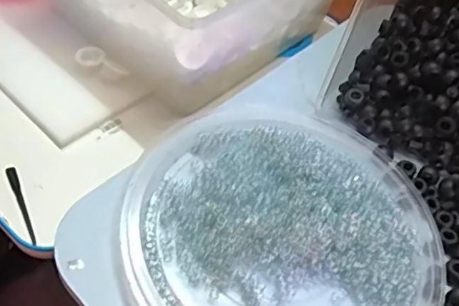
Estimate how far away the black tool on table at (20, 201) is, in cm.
49.6
